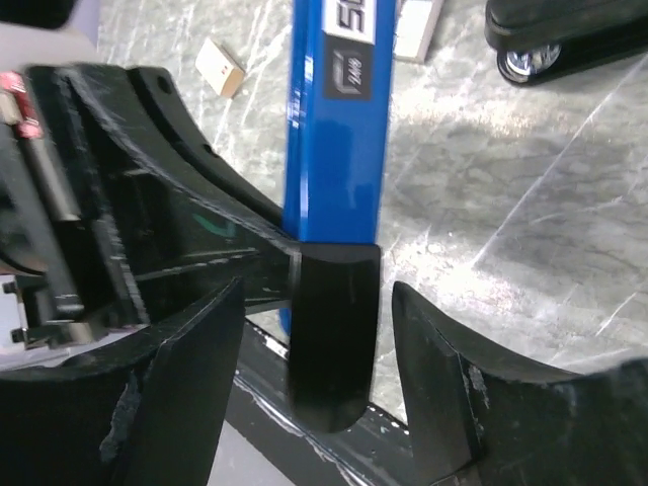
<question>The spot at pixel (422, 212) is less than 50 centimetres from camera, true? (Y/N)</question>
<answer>Y.</answer>
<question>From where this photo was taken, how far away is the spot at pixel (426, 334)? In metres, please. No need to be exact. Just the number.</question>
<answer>0.09</answer>
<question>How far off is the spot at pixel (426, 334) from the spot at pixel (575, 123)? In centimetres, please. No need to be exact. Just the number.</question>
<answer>19</answer>
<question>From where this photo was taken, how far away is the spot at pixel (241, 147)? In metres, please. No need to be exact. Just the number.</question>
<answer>0.40</answer>
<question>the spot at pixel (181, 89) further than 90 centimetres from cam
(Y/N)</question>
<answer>N.</answer>
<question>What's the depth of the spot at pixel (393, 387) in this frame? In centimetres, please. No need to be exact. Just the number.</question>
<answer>30</answer>
